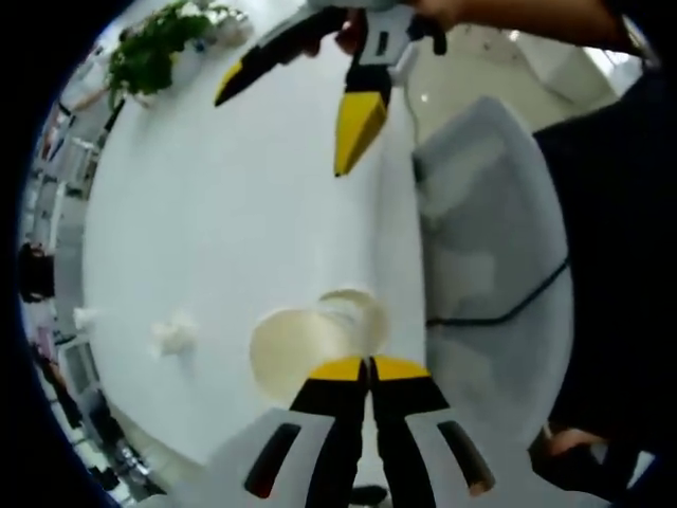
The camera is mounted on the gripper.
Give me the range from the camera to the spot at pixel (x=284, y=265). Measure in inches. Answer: 11.6 in
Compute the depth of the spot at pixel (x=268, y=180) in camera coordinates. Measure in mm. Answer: 301 mm
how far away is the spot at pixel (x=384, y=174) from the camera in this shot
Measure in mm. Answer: 298 mm
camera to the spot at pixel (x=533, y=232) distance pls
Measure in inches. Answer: 7.1 in
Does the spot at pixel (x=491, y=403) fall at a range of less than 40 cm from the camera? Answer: yes
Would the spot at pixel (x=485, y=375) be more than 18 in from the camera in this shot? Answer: no
